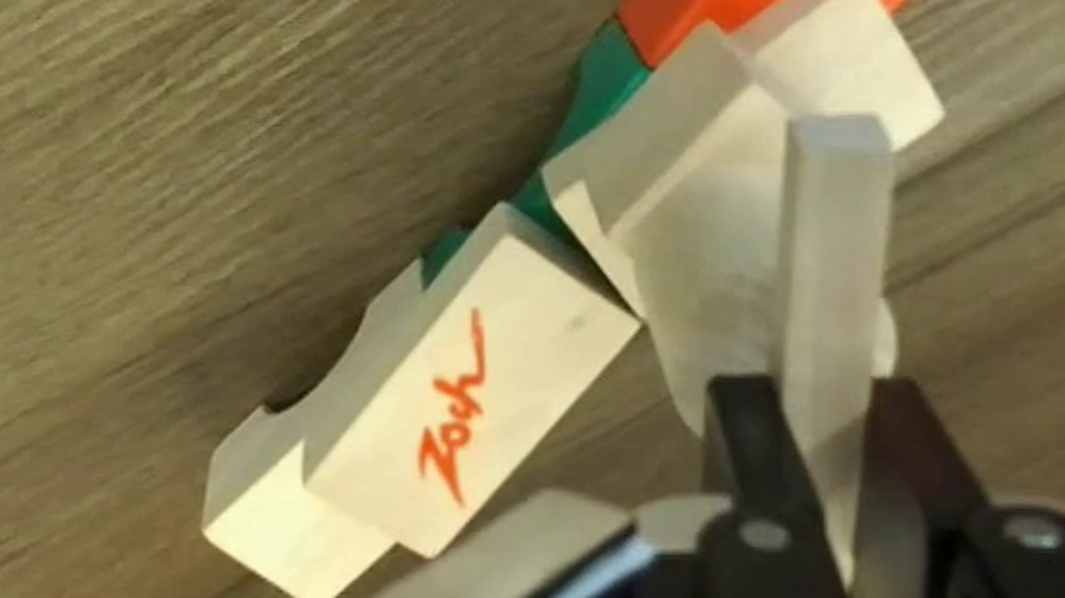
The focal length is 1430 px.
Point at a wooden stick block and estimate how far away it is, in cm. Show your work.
Position in the image: (516, 330)
Edge pixels: (393, 329), (531, 449)
Span in the image = √((531 - 393)² + (449 - 329)²) = 183 px
Physical span ≈ 3.2 cm
Depth = focal length · physical span / span in the image = 1430 · 3.2 / 183 = 25.0 cm
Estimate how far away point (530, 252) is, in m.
0.230
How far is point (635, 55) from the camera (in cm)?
24.4
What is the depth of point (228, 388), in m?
0.285
